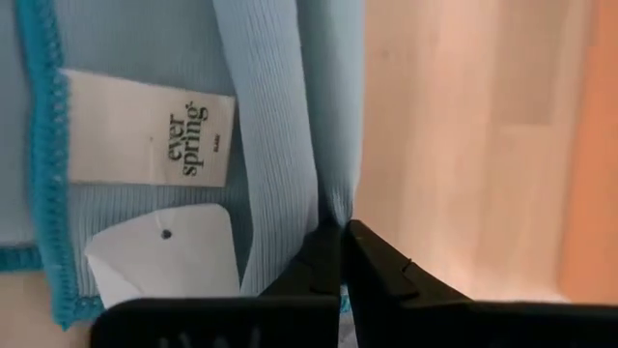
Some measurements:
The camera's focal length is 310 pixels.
- In the actual world, the spot at pixel (x=550, y=32) is how far from the spot at pixel (x=422, y=41)? (Unit: millimeters)
= 82
- When you look at this photo, can you tell me which of the two, the spot at pixel (x=422, y=41) or the spot at pixel (x=550, y=32), is positioned farther away from the camera that took it?
= spot at pixel (x=550, y=32)
- Q: distance between the spot at pixel (x=574, y=87) and the spot at pixel (x=129, y=121)? (Unit: millimeters)
= 213
- Who is nearer to the camera, the spot at pixel (x=340, y=156) or the spot at pixel (x=574, y=87)?
= spot at pixel (x=340, y=156)
- Quick check: how far is the spot at pixel (x=58, y=318) from the spot at pixel (x=340, y=156)? (Unit: millimeters)
= 96
- camera to the spot at pixel (x=129, y=121) distance pls
(Unit: millimeters)
= 88
